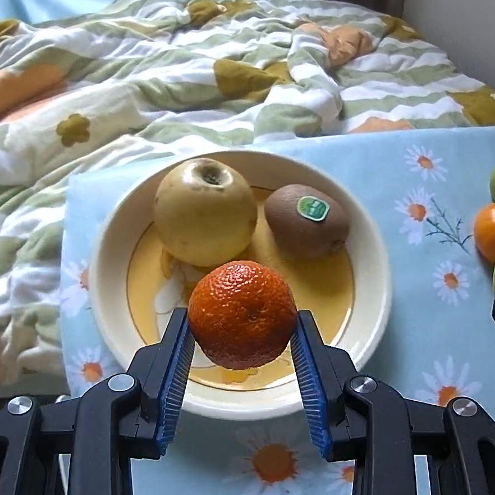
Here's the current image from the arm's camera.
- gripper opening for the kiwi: 5 centimetres
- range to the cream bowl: 23 centimetres
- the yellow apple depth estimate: 21 centimetres
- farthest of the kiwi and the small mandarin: The kiwi
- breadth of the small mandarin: 3 centimetres
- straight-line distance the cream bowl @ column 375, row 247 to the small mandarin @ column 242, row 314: 16 centimetres
